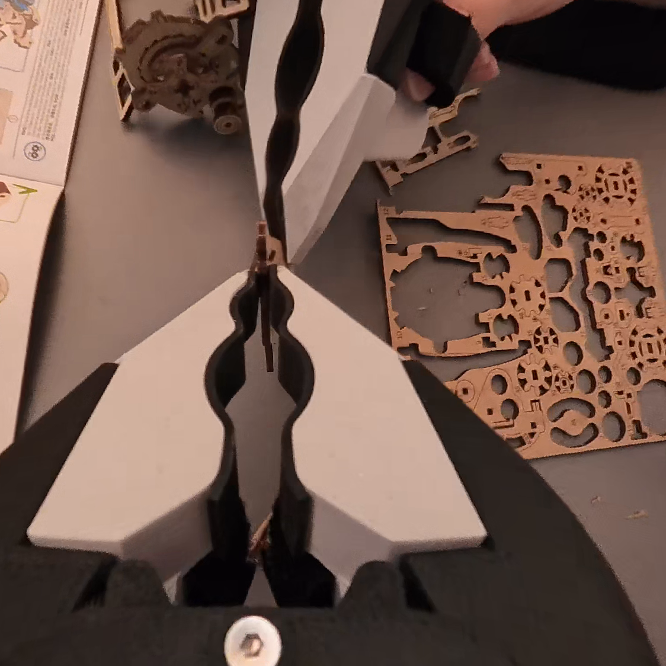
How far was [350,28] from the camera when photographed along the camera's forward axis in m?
0.141

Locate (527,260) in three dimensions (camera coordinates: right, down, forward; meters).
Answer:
(0.102, -0.041, 0.276)

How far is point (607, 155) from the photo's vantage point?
0.315 metres

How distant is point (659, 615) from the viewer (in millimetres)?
282

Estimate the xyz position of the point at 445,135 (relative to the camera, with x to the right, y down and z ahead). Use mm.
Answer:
(60, -111, 272)

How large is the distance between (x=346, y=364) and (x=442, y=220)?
0.596 ft

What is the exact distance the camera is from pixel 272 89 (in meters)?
0.162

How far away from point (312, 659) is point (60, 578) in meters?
0.033

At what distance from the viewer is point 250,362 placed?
0.706 feet

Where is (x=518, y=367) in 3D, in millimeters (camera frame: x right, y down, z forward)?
(94, 17, 268)

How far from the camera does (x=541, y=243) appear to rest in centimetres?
28.4

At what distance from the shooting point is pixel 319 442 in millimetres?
80

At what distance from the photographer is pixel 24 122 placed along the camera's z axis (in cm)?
18.7

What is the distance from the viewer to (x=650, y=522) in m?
0.289
